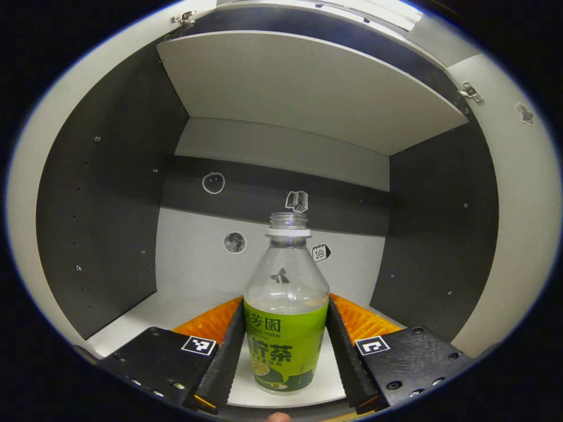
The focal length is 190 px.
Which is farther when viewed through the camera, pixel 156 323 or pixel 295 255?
pixel 156 323

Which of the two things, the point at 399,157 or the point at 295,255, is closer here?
the point at 295,255

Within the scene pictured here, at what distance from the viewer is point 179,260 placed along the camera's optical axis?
0.30 meters

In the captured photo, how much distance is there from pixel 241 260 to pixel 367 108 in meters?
0.36

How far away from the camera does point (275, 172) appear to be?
32.4 cm

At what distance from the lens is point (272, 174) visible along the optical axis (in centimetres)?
32.3

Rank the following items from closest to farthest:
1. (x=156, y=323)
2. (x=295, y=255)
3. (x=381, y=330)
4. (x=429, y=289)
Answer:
(x=381, y=330) → (x=295, y=255) → (x=429, y=289) → (x=156, y=323)

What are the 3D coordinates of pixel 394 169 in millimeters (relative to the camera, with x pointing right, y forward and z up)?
(257, 361, 108)

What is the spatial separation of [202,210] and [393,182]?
1.310 ft

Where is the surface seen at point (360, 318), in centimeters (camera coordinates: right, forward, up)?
(5.0, 9.4, -7.9)

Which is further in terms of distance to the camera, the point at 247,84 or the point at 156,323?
the point at 156,323

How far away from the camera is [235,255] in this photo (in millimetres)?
315

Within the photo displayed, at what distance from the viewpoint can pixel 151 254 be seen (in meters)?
0.28

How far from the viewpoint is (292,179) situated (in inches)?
12.95

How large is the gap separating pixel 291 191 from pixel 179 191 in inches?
7.94

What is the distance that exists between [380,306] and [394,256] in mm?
133

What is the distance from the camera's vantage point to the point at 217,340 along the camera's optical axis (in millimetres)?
76

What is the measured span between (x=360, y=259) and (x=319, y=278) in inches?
11.15

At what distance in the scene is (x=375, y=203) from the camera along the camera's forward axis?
360mm

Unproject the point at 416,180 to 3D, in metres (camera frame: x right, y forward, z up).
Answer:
(0.263, 0.293, 0.069)

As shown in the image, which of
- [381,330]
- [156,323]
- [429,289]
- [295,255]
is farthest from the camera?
[156,323]

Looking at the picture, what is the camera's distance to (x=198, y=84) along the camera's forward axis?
0.699 ft

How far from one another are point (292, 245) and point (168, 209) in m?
0.28
